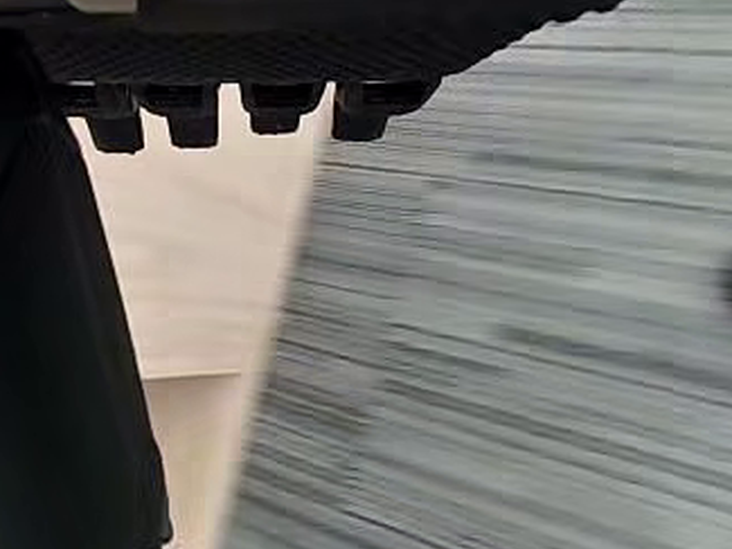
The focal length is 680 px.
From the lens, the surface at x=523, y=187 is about sixty centimetres away.
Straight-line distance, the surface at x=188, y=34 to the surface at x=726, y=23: sixty centimetres.
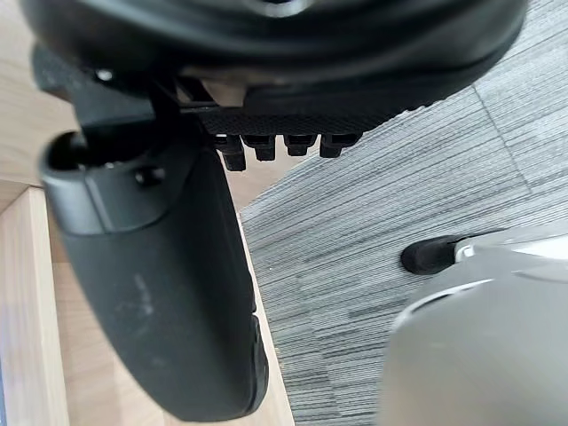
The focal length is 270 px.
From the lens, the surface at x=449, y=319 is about fifteen centimetres away.
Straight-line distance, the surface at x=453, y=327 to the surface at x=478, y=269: eleven centimetres.
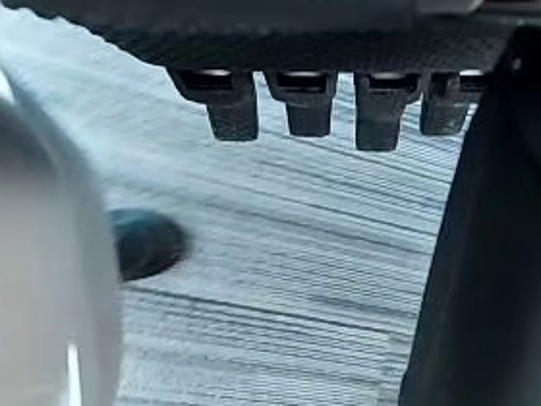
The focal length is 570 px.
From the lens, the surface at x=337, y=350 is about sixty centimetres away.
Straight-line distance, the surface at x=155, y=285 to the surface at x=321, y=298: seventeen centimetres.
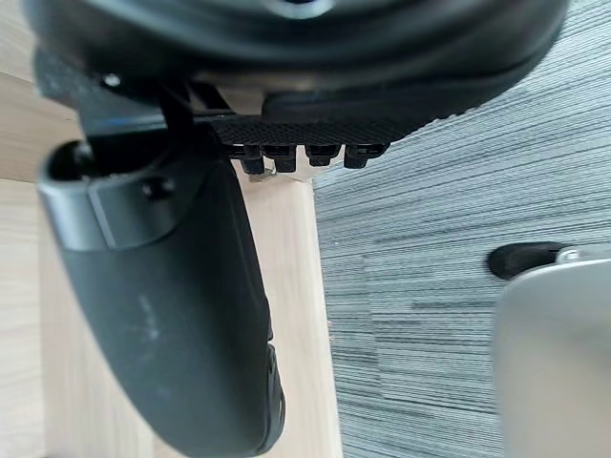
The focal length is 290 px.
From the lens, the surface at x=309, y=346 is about sixty-seven centimetres away.
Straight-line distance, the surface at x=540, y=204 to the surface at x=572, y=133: twelve centimetres.
